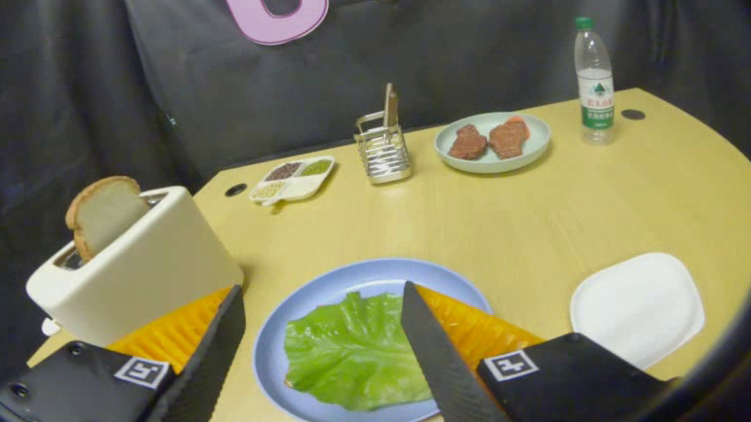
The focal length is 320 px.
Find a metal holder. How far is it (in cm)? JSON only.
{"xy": [381, 142], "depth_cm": 53.2}
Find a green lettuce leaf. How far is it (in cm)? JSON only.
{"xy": [355, 370], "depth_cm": 20.6}
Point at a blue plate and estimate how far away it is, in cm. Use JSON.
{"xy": [369, 278], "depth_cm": 31.0}
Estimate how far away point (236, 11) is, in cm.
75.4
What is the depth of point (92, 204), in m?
0.236
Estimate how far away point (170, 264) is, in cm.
28.0
